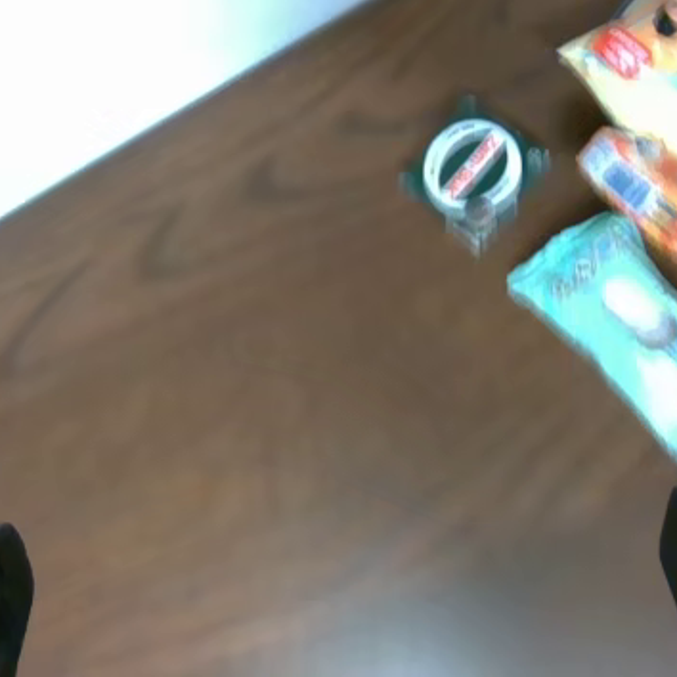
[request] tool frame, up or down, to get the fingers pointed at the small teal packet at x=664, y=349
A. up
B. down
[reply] B. down
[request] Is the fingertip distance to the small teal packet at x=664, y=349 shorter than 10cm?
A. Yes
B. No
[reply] B. No
